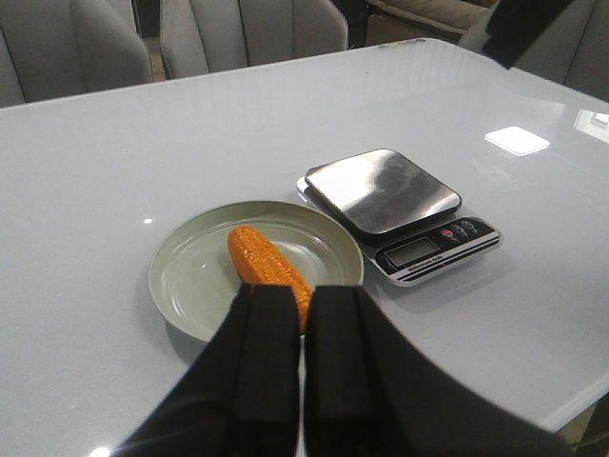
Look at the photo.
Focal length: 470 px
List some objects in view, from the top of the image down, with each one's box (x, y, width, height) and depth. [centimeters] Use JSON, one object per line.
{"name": "gray chair", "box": [160, 0, 188, 79], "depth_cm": 113.2}
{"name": "gray chair", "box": [0, 0, 153, 107], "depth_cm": 99.3}
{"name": "digital kitchen scale", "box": [297, 149, 204, 138], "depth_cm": 47.8}
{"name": "green plate", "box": [148, 201, 215, 140], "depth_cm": 44.1}

